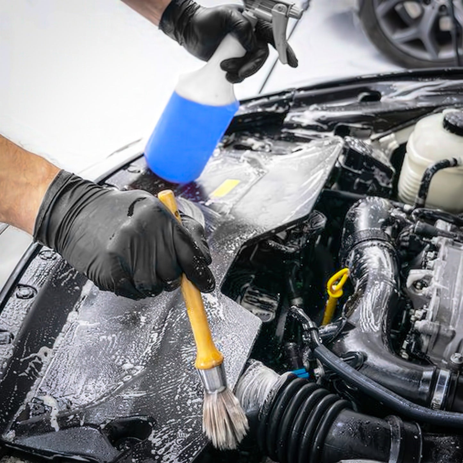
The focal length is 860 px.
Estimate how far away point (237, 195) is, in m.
1.099
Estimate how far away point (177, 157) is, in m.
1.120
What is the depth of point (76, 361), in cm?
85.2
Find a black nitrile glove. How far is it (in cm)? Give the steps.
Pixel: (121, 238)
Edge pixels: (40, 205), (213, 277)
Size in the image = √((213 − 40)² + (277 − 205)²) = 187 px
Actual size ≈ 17.6 cm
Distance = focal length × actual size ÷ size in the image = 860 × 17.6 ÷ 187 = 80.9 cm
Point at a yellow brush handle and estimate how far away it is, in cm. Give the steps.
Pixel: (195, 306)
Edge pixels: (166, 190), (210, 367)
Size in the image = √((210 − 166)² + (367 − 190)²) = 182 px
Actual size ≈ 17.2 cm
Distance = focal length × actual size ÷ size in the image = 860 × 17.2 ÷ 182 = 81.3 cm
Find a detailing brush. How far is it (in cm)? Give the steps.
Pixel: (209, 366)
Edge pixels: (165, 190), (231, 447)
Size in the image = √((231 − 165)² + (447 − 190)²) = 265 px
Actual size ≈ 24.7 cm
Distance = focal length × actual size ÷ size in the image = 860 × 24.7 ÷ 265 = 80.2 cm
